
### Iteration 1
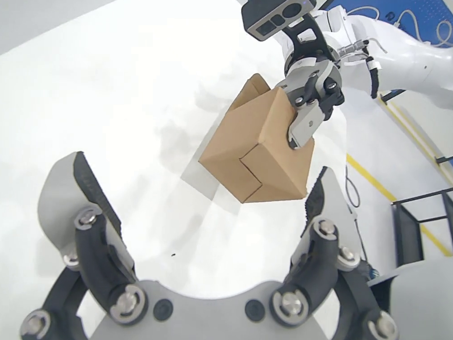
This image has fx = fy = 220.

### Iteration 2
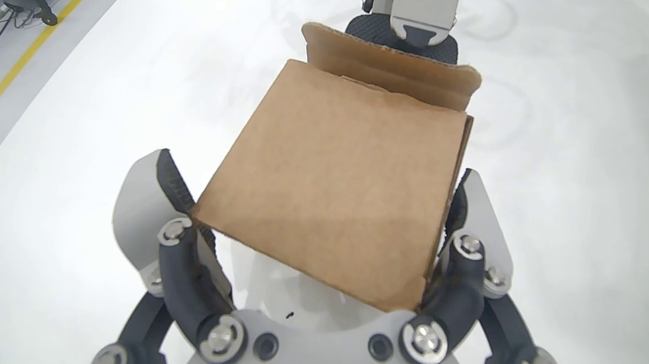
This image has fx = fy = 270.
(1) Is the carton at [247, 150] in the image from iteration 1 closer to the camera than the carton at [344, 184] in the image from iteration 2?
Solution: no
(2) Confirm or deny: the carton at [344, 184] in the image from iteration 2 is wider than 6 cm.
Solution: yes
